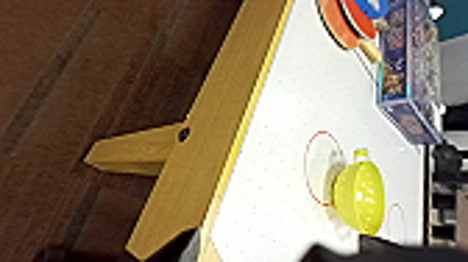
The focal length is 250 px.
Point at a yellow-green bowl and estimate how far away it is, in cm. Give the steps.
Location: (352, 196)
Opposite edges: (357, 163), (357, 229)
Span in the image = 229 - 163 = 66 px
Real span ≈ 10.0 cm
Distance from the camera = focal length · real span / span in the image = 250 · 10.0 / 66 = 37.9 cm
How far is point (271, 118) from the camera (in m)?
0.357
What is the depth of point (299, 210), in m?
0.370
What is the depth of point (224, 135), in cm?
30.8
